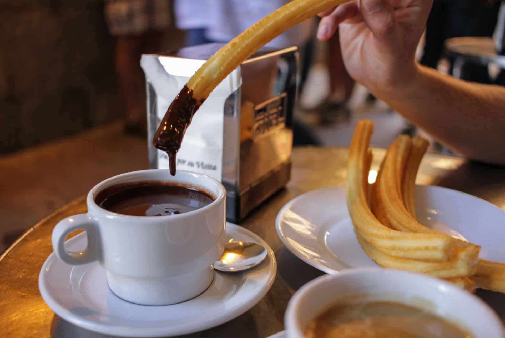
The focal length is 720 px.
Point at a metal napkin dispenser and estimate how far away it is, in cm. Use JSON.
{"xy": [230, 121], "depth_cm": 54.3}
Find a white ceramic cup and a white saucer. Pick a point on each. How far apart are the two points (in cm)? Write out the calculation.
White ceramic cup: pixel (150, 242), depth ≈ 42.0 cm
White saucer: pixel (151, 321), depth ≈ 41.8 cm
Gap across the image ≈ 4.6 cm
Depth gap = 42.0 - 41.8 = 0.2 cm
Straight-line distance = sqrt(gap across the image^2 + depth gap^2) = sqrt(4.6^2 + 0.2^2) = 4.6 cm
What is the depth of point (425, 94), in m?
0.688
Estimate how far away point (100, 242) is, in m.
0.434
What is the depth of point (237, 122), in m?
0.542
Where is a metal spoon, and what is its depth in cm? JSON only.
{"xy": [240, 256], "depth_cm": 47.8}
